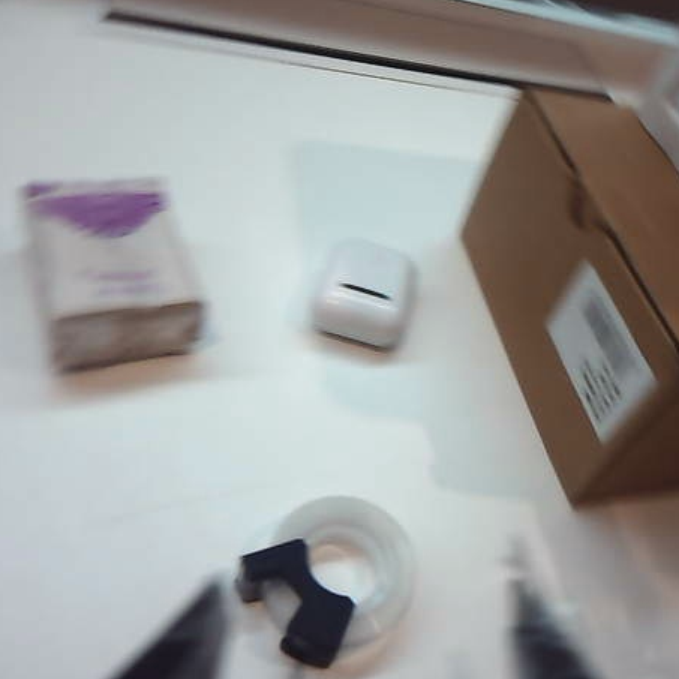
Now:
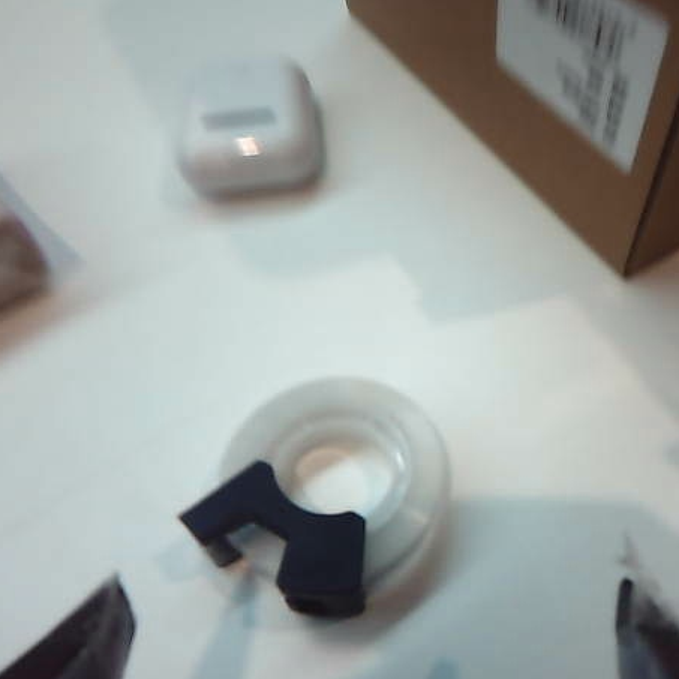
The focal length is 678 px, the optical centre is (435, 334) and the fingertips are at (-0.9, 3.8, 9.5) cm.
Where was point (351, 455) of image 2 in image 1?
[349, 558]
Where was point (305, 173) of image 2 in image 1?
[389, 342]
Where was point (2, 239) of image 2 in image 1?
[187, 313]
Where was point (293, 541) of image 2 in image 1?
[305, 603]
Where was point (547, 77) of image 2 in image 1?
[574, 360]
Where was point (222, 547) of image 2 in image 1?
[255, 588]
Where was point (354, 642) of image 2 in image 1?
out of view
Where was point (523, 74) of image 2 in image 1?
[560, 349]
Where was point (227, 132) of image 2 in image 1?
[353, 298]
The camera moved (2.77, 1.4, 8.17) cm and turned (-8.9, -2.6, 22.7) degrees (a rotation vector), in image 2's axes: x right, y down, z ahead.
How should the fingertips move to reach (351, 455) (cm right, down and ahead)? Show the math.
Match in image 1: (349, 558)
Lens distortion: small
Without the rotation = (349, 558) rotated by (8.9, 2.6, -22.7) degrees = (451, 457)
Shift in x = 451 - 351 = 100 px
Pixels from centre = 451 - 435 = 16 px
Depth = (focal length * move right - pixels from centre * move ahead) / shift = (678 * 2.77 - 16 * 8.17) / 100 = (1878.06 - 130.72) / 100 = 1747.34 / 100 = 17.5 cm
Right of the camera = (x - centre x) * depth / focal length = (351 - 435) * 17.5 / 678 = -2.2 cm
Down from the camera = (y - centre y) * depth / focal length = (455 - 334) * 17.5 / 678 = 3.1 cm
From the fingertips = (right, down, depth) - fingertips = (-2.2, 3.1, 17.5) - (-0.9, 3.8, 9.5) = (-1.3, -0.7, 8.0) cm
Between the fingers? no
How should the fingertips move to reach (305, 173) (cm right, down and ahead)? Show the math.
Match in image 1: (389, 342)
Lens distortion: small
Without the rotation = (389, 342) rotated by (8.9, 2.6, -22.7) degrees = (405, 250)
Shift in x = 405 - 305 = 100 px
Pixels from centre = 405 - 435 = -30 px
Depth = (focal length * move right - pixels from centre * move ahead) / shift = (678 * 2.77 - (-30) * 8.17) / 100 = (1878.06 - (-245.1)) / 100 = 2123.16 / 100 = 21.2 cm
Right of the camera = (x - centre x) * depth / focal length = (305 - 435) * 21.2 / 678 = -4.1 cm
Down from the camera = (y - centre y) * depth / focal length = (173 - 334) * 21.2 / 678 = -5.0 cm
From the fingertips = (right, down, depth) - fingertips = (-4.1, -5.0, 21.2) - (-0.9, 3.8, 9.5) = (-3.2, -8.8, 11.7) cm
Between the fingers? no
